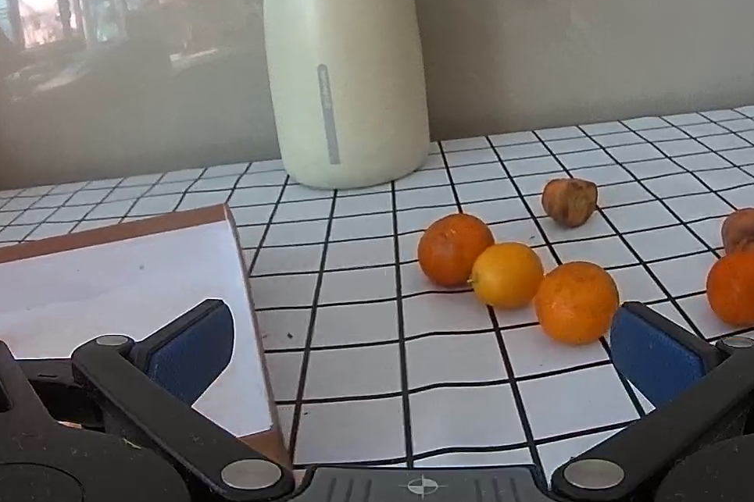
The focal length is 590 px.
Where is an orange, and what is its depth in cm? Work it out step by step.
Location: (577, 297)
Opposite edges: (561, 341), (591, 263)
Size in pixels = √((591 − 561)² + (341 − 263)²) = 84 px
Real size ≈ 3.8 cm
Depth = focal length × real size ÷ size in pixels = 590 × 3.8 ÷ 84 = 26.7 cm
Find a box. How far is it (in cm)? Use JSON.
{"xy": [56, 293], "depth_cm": 31.2}
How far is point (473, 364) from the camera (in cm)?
25.4
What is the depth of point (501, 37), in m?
0.583
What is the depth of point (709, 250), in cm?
32.4
